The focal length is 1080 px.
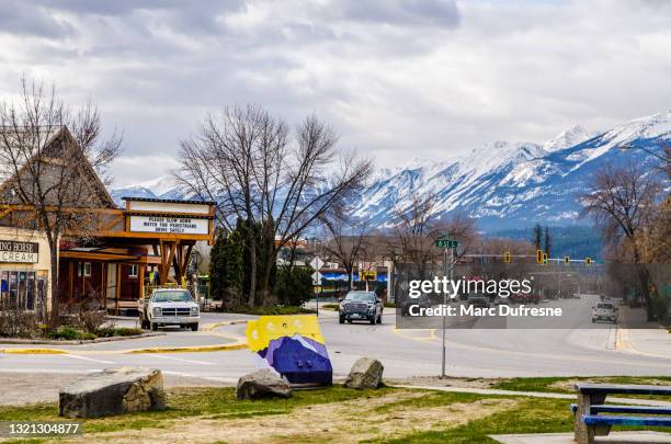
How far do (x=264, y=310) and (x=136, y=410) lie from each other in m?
47.7

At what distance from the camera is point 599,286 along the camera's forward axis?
76812 mm

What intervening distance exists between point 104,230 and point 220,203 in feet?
42.7

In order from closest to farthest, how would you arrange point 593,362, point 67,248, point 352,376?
point 352,376
point 593,362
point 67,248

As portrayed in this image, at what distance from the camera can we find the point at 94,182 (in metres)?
42.0

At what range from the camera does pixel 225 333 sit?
135ft

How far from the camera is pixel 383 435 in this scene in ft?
40.0

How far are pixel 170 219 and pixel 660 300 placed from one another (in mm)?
28334

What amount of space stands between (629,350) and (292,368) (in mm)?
21815

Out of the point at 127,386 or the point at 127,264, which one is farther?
the point at 127,264

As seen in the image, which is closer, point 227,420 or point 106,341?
point 227,420

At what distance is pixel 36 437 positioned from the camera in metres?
11.6

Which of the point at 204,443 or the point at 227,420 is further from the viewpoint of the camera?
the point at 227,420

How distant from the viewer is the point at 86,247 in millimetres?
56625

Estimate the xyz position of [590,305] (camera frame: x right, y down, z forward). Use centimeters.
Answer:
(1806, 590, 7631)

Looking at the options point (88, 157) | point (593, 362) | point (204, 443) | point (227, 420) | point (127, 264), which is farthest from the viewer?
point (127, 264)

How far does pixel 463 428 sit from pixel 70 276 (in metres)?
45.5

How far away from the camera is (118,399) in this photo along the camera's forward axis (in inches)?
562

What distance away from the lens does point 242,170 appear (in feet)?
216

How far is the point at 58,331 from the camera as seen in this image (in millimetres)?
33000

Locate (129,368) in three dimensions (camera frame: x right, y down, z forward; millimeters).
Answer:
(-2921, 2087, 15305)

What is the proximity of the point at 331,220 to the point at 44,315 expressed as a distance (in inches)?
1531

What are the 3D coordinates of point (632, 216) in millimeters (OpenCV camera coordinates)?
(21562, -399, 78312)
